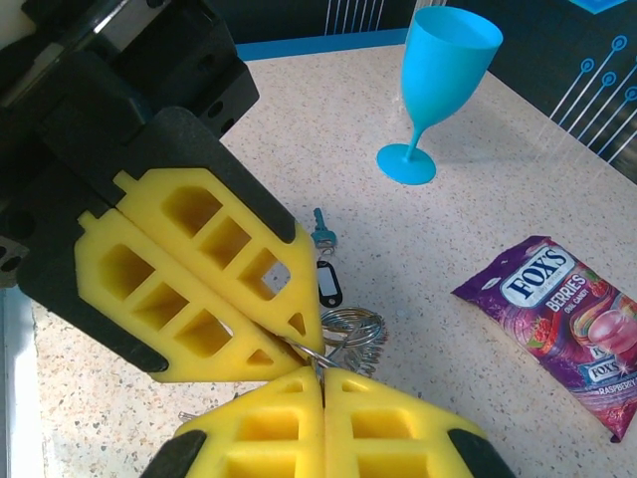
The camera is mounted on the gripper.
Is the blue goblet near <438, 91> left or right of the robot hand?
It's right for the blue goblet near <438, 91>.
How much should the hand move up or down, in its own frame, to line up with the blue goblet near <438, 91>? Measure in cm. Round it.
Move 4 cm up.
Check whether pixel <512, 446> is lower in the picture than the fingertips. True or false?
True.
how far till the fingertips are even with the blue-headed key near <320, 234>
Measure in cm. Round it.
That'd be 29 cm.
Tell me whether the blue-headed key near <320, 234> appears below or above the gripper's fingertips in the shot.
The blue-headed key near <320, 234> appears above the gripper's fingertips in the shot.
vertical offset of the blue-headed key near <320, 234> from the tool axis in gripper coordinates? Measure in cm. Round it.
You'd move 9 cm down.
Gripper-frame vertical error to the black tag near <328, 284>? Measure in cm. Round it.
Move the gripper 12 cm down.
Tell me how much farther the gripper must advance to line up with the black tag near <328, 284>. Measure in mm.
Roughly 236 mm ahead of the tips.
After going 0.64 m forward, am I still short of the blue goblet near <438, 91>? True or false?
false
